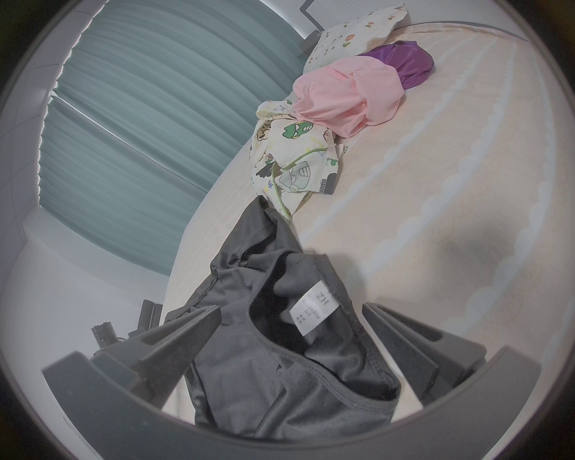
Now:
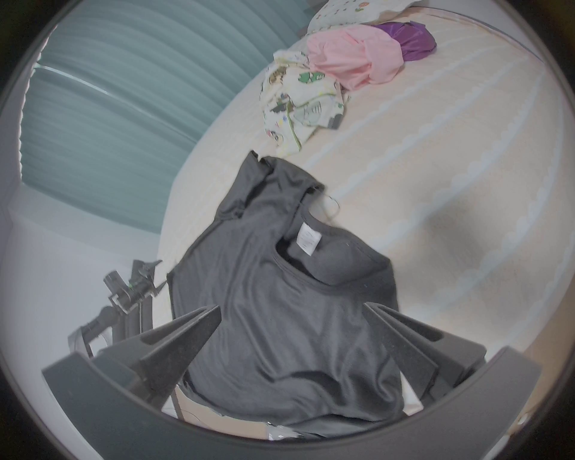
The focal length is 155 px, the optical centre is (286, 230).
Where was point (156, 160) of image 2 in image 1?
[170, 206]
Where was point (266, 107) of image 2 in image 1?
[253, 169]
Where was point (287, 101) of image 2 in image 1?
[273, 162]
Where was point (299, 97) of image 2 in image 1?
[284, 157]
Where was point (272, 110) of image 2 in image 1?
[258, 173]
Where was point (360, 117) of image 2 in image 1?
[360, 175]
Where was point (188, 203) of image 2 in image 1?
[191, 259]
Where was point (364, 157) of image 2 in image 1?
[367, 239]
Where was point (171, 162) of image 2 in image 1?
[184, 209]
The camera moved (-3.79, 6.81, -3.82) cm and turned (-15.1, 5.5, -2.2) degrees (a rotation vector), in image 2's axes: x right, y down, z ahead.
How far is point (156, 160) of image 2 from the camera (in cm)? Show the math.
In image 1: (170, 206)
Lens distortion: too large to triangulate
Depth by eye ~ 124.7 cm
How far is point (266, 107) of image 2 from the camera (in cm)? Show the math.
In image 1: (253, 169)
Lens distortion: too large to triangulate
Depth by eye ~ 27.2 cm
